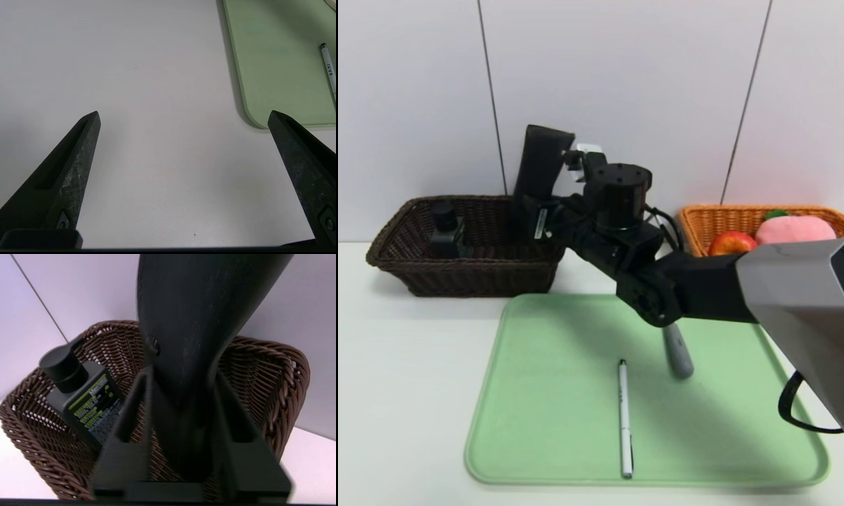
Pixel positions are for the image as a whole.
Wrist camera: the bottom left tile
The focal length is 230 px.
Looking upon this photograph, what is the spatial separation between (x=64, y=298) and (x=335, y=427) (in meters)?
0.445

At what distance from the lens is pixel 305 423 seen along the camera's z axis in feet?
0.902

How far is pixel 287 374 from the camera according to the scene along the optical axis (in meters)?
0.210

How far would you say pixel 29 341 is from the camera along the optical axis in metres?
0.456

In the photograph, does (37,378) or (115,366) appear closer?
(37,378)

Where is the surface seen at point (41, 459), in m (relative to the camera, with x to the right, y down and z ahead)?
(-0.118, 0.074, 0.204)

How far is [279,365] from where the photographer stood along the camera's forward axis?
0.742 feet

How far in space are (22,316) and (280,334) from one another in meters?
0.456

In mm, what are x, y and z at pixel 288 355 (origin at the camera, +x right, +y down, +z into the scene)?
(115, -23, 222)

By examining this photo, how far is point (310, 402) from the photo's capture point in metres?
0.251

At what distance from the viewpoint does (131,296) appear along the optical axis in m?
0.310

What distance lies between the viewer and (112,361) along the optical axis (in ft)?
1.284

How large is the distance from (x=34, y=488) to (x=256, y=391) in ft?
1.016

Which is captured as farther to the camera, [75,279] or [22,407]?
[75,279]

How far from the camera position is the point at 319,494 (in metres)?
0.222

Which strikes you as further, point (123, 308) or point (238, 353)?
point (123, 308)

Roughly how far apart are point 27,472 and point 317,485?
0.364m
